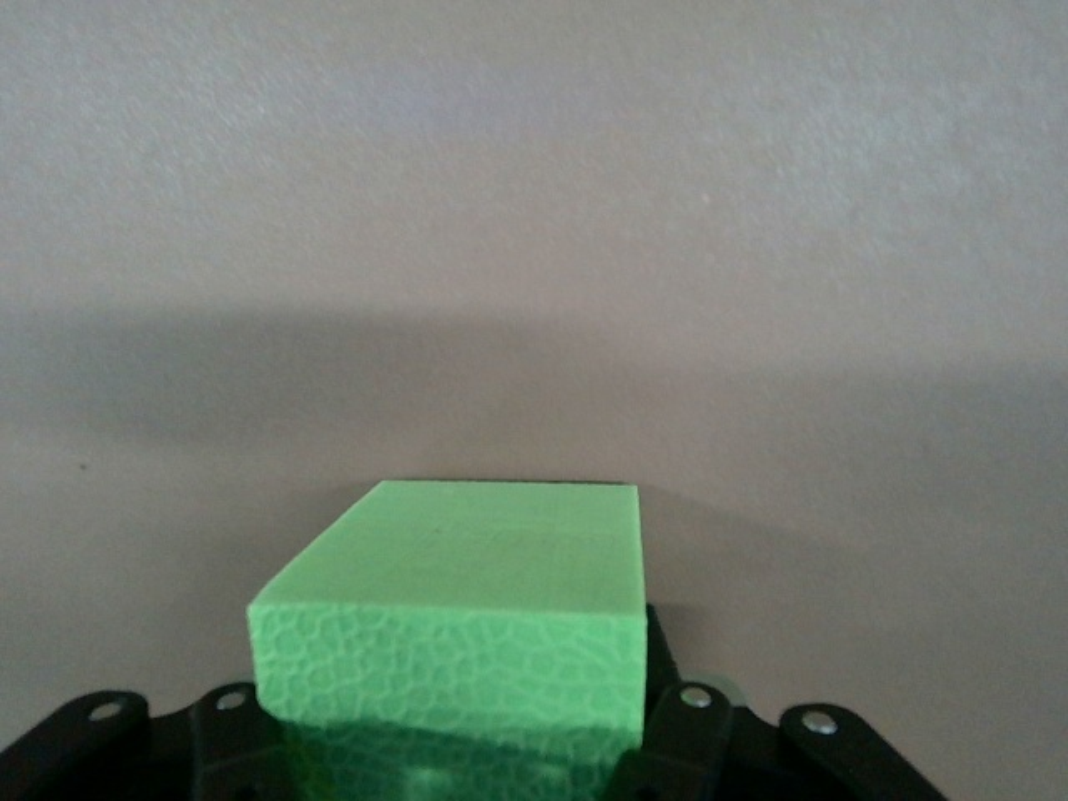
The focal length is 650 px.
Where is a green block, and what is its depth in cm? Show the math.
Location: (451, 643)
Opposite edges: (252, 641), (644, 641)
Span in the image = 644 - 252 = 392 px
True span ≈ 6.0 cm
Distance from the camera = focal length * true span / span in the image = 650 * 6.0 / 392 = 9.9 cm
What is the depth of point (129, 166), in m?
0.142
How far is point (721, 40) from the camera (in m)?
0.127
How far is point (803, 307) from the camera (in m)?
0.138
